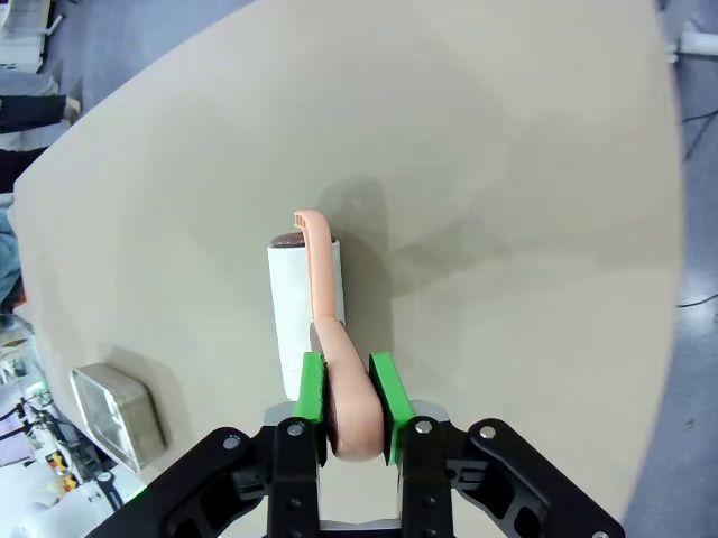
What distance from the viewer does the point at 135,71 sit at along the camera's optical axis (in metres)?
1.869

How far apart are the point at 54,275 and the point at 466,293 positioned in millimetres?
737

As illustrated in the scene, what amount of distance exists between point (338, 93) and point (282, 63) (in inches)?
2.31

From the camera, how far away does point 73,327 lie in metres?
0.590

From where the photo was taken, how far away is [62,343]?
653mm

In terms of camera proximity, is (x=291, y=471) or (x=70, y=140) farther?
(x=70, y=140)

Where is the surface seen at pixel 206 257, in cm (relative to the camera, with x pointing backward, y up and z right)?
(-34.6, 1.6, -13.7)

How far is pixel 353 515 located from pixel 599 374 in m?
0.244

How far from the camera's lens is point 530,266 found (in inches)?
8.28

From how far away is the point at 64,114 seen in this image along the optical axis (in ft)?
7.714

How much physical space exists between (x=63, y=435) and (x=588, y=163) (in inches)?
89.46

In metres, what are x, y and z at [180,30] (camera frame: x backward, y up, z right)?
(-1.629, 1.222, -0.901)

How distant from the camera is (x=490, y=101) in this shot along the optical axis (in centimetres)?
20.3

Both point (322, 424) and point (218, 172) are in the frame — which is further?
point (218, 172)

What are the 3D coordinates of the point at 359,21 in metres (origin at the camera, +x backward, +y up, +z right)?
(-0.230, 0.166, 0.000)

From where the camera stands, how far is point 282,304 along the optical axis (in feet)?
0.761

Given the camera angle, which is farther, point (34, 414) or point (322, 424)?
point (34, 414)

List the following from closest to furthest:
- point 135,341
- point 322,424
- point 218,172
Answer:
point 322,424 < point 218,172 < point 135,341

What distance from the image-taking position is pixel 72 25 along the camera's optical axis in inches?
92.79

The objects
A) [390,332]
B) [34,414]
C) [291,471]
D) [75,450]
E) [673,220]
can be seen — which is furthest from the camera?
[34,414]

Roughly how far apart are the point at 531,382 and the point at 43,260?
85.6cm

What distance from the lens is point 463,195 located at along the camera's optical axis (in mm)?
222

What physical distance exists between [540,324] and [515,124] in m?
0.112
